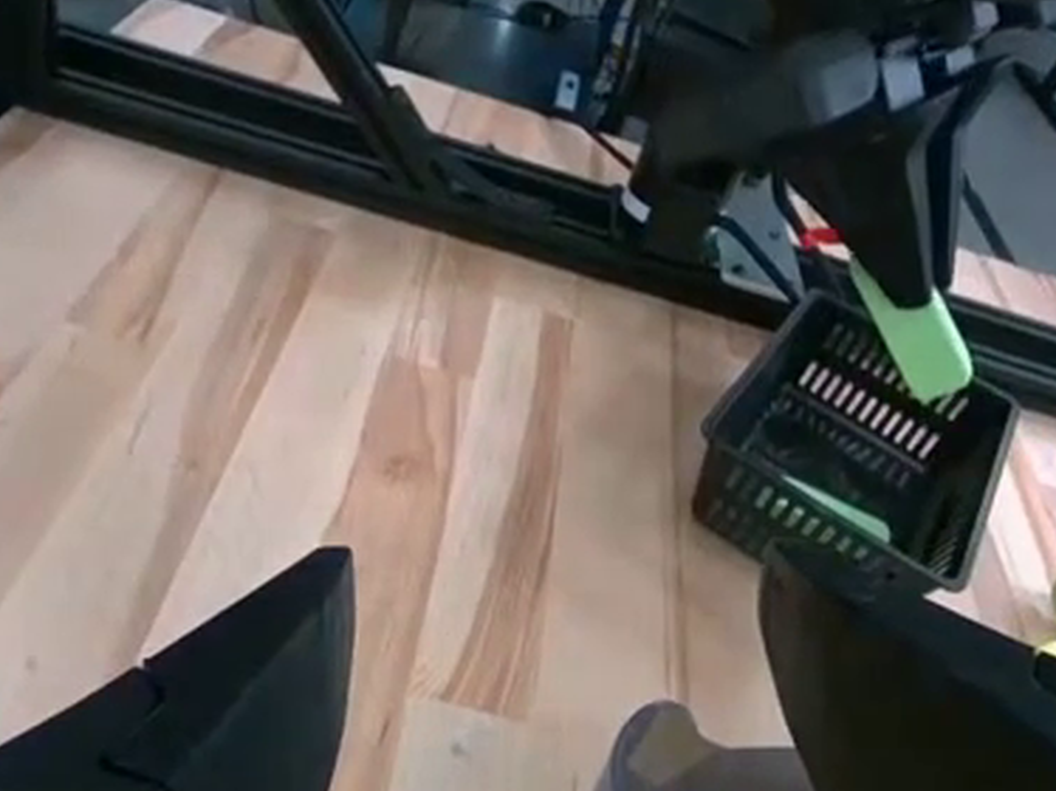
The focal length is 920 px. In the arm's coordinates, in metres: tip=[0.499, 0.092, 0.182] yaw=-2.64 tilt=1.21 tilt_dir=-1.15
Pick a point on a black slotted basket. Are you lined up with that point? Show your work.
Black slotted basket: at (817, 425)
Spot straight below the gripper: below the image
Gap right in the image ≈ 0.200 m
Gap up in the image ≈ 0.287 m
Image right, in the arm's axes = (cos(yaw), sin(yaw)) = (cos(-2.64), sin(-2.64)) = (-0.877, -0.481)
Image up, in the arm's axes = (-sin(yaw), cos(yaw)) = (0.481, -0.877)
Move = gap right × image right + gap up × image up = 0.200 × (-0.877, -0.481) + 0.287 × (0.481, -0.877) = (-0.037, -0.348) m
Goal = tip + move = (0.499, 0.092) + (-0.037, -0.348) = (0.462, -0.256) m
Length of the move = √((-0.037)² + (-0.348)²) = 0.350 m
Lined up (within 0.02 m)? 0.350 ≥ 0.02, so no
